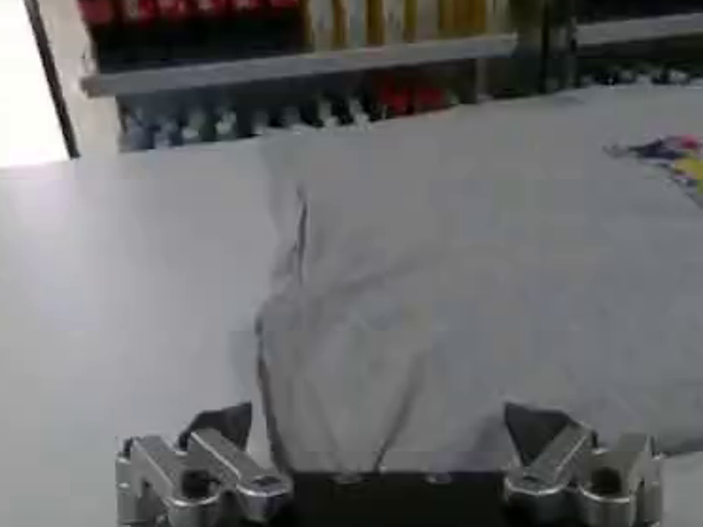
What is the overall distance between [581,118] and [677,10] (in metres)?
1.04

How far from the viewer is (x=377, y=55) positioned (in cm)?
126.2

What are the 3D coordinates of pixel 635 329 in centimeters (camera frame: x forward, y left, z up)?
(28.0, -12.7, -3.0)

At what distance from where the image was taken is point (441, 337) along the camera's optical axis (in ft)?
0.93

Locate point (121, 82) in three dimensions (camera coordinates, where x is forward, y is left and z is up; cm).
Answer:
(121.9, 45.3, 35.8)

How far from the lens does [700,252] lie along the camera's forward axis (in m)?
0.33

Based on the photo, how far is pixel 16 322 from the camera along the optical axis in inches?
12.63

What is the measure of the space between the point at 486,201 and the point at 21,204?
0.34m

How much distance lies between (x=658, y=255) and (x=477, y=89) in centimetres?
123.8

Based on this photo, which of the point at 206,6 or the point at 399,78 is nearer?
the point at 206,6

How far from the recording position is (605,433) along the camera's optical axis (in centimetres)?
22.6

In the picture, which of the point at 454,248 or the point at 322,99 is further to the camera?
the point at 322,99

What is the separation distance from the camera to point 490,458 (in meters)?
0.22

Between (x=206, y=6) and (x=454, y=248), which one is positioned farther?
(x=206, y=6)

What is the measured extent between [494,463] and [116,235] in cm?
29.1

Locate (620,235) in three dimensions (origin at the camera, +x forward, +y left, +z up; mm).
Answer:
(357, -154, 16)

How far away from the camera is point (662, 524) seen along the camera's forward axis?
19.2 cm

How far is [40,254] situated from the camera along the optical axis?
391 mm

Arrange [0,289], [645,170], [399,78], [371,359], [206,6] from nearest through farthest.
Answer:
[371,359] < [0,289] < [645,170] < [206,6] < [399,78]

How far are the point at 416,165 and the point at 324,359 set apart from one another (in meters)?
0.24

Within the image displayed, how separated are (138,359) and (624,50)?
160.2 cm

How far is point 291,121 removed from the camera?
1.39 meters

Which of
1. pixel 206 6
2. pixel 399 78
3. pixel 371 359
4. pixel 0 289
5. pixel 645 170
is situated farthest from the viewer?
pixel 399 78
